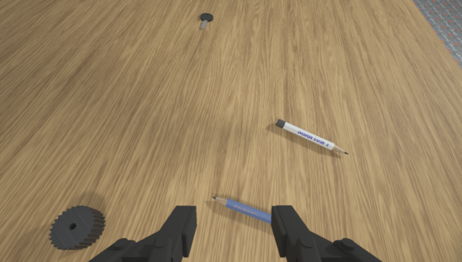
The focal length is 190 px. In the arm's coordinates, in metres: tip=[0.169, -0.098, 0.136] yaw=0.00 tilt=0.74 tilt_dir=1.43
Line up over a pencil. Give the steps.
Pencil: pixel (244, 209)
Going straight down, the gripper lands at: (220, 230)
Gap right in the picture ≈ 0.025 m
Gap up in the picture ≈ 0.020 m
Picture right, in the arm's axes = (cos(yaw), sin(yaw)) = (cos(0.00), sin(0.00)) = (1.000, 0.000)
Picture up, in the arm's axes = (-sin(yaw), cos(yaw)) = (0.000, 1.000)
Move = gap right · picture right + gap up · picture up = 0.025 · (1.000, 0.000) + 0.020 · (0.000, 1.000) = (0.025, 0.020) m
New position = tip + move = (0.169, -0.098) + (0.025, 0.020) = (0.194, -0.078) m
Length of the move = √(0.025² + 0.020²) = 0.032 m
Lined up before moving (within 0.02 m)? 0.032 ≥ 0.02, so no
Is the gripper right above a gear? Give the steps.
Gear: pixel (77, 228)
Going straight down, the gripper lands at: (220, 230)
Gap right in the picture ≈ -0.127 m
Gap up in the picture ≈ 0.000 m
Picture right, in the arm's axes = (cos(yaw), sin(yaw)) = (cos(0.00), sin(0.00)) = (1.000, 0.000)
Picture up, in the arm's axes = (-sin(yaw), cos(yaw)) = (0.000, 1.000)
Move = gap right · picture right + gap up · picture up = -0.127 · (1.000, 0.000) + 0.000 · (0.000, 1.000) = (-0.127, 0.000) m
New position = tip + move = (0.169, -0.098) + (-0.127, 0.000) = (0.042, -0.098) m
Length of the move = √((-0.127)² + 0.000²) = 0.127 m
Lined up (within 0.02 m)? 0.127 ≥ 0.02, so no
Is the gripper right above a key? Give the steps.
Key: pixel (206, 19)
Going straight down, the gripper lands at: (220, 230)
Gap right in the picture ≈ -0.039 m
Gap up in the picture ≈ 0.377 m
Picture right, in the arm's axes = (cos(yaw), sin(yaw)) = (cos(0.00), sin(0.00)) = (1.000, 0.000)
Picture up, in the arm's axes = (-sin(yaw), cos(yaw)) = (0.000, 1.000)
Move = gap right · picture right + gap up · picture up = -0.039 · (1.000, 0.000) + 0.377 · (0.000, 1.000) = (-0.039, 0.377) m
New position = tip + move = (0.169, -0.098) + (-0.039, 0.377) = (0.130, 0.279) m
Length of the move = √((-0.039)² + 0.377²) = 0.379 m
Lined up (within 0.02 m)? 0.379 ≥ 0.02, so no
